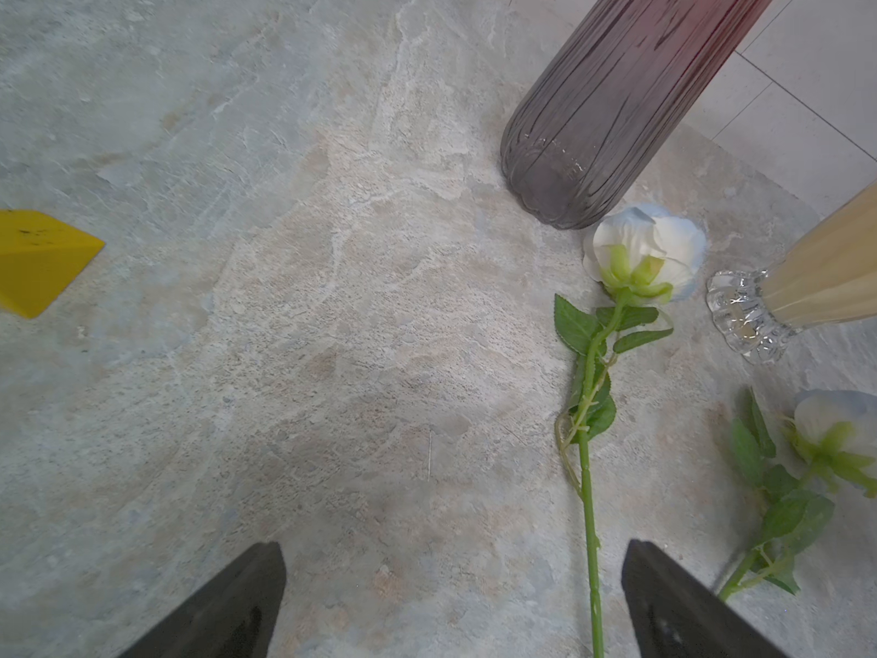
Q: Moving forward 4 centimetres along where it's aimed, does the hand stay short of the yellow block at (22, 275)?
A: Yes.
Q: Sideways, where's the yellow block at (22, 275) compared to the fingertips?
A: I'd say 15.7 centimetres to the left.
